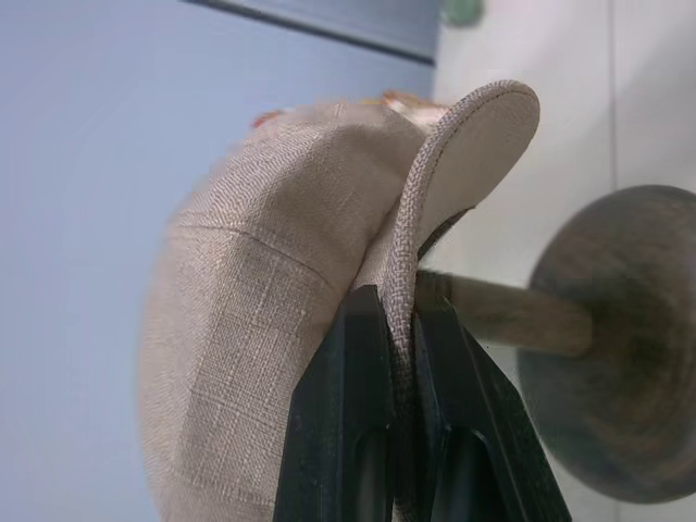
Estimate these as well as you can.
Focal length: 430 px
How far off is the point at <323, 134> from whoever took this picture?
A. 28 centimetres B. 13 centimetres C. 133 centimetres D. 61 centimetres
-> B
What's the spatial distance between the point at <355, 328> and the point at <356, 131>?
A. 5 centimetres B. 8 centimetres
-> B
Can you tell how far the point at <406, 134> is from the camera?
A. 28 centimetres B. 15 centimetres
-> B
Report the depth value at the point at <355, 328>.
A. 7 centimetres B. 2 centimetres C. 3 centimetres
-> A
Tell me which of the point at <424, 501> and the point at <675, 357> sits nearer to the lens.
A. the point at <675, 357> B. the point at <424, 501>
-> B
